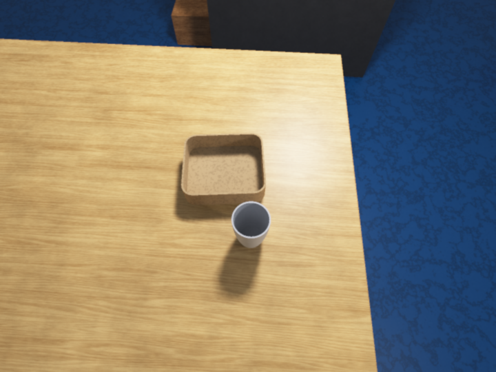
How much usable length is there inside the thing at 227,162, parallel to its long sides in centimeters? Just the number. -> 13
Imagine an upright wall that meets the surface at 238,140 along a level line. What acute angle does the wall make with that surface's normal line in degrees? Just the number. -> 90
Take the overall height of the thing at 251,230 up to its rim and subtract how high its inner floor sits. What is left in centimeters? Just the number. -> 7
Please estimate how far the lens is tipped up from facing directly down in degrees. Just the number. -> 28
